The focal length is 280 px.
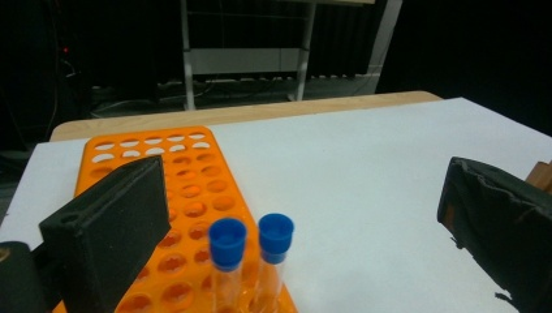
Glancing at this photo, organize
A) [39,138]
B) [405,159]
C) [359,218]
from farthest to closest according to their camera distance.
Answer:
[39,138] → [405,159] → [359,218]

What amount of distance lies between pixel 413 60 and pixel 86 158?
1.53 metres

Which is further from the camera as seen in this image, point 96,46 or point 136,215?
point 96,46

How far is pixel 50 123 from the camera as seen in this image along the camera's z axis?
1.22 meters

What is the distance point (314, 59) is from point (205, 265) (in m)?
2.44

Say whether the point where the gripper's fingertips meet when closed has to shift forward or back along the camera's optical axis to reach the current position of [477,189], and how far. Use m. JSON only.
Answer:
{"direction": "back", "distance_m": 0.041}

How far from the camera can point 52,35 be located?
1.10m

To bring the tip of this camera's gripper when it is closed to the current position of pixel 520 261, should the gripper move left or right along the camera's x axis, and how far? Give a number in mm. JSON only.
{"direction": "right", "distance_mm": 45}

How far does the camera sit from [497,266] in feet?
0.22

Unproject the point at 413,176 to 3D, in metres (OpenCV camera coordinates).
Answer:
(0.181, 0.026, 0.372)

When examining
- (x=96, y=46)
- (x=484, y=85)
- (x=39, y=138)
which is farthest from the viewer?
(x=96, y=46)

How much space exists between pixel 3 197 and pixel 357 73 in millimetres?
2597

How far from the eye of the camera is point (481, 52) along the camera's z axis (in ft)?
3.62

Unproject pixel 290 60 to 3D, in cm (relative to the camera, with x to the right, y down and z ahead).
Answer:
(10.1, -65.6, 192.1)

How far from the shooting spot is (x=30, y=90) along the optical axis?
1.13 metres

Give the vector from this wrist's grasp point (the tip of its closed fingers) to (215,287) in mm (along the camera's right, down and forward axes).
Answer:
(-39, 55, 22)

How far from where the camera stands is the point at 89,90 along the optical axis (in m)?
1.73

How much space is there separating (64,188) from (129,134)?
86 mm

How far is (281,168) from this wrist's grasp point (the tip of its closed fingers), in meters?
0.24

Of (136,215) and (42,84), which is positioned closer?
(136,215)

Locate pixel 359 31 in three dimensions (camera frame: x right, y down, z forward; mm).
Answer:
(724, -1080, 2430)

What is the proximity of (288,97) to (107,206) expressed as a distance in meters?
2.13

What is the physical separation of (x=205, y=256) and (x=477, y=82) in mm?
1324

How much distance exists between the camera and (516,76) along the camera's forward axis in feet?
3.27

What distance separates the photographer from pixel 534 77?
94.8 cm

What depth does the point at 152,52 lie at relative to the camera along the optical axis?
148.8 cm

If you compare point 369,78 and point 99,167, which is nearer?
point 99,167
